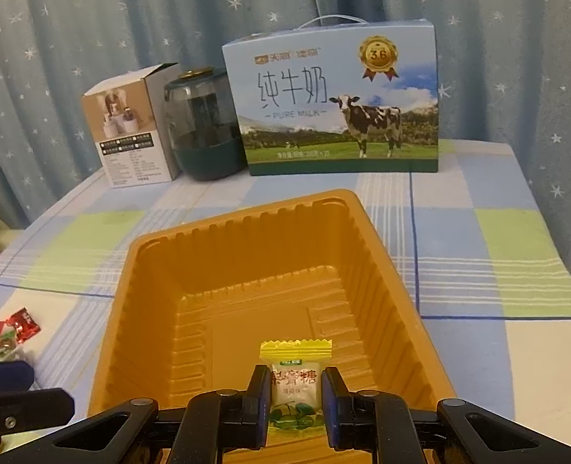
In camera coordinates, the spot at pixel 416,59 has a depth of 0.427m.
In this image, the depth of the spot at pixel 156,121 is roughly 0.576m.
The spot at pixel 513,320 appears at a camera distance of 0.277m.
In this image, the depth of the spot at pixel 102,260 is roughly 0.464m.
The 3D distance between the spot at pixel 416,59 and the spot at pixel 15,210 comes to 1.372m.
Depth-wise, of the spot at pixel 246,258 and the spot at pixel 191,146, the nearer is the spot at pixel 246,258.
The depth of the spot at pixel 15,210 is 1.179m.
